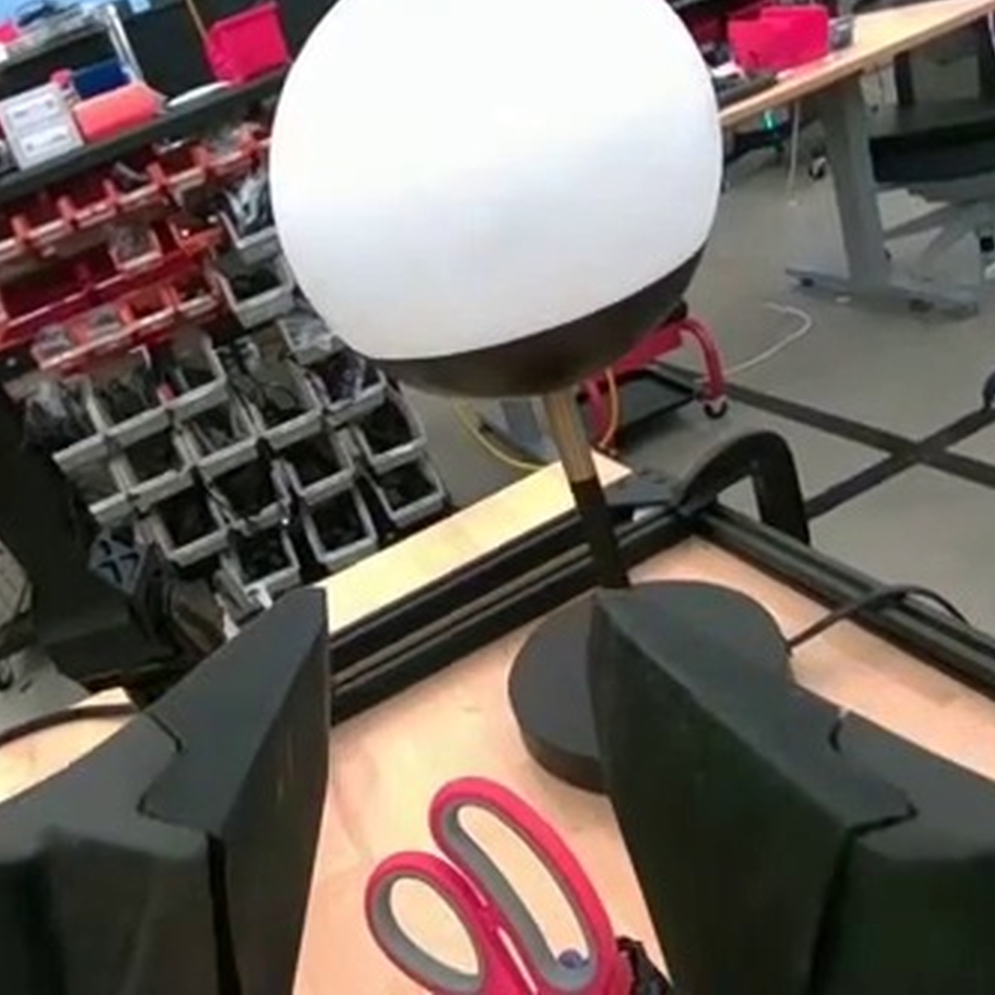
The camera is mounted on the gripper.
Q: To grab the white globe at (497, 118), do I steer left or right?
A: right
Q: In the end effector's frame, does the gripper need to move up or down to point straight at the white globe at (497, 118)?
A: up
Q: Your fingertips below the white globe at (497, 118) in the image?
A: yes
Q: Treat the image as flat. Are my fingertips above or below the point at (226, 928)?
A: above
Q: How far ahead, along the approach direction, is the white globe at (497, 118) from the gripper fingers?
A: 29.0 cm
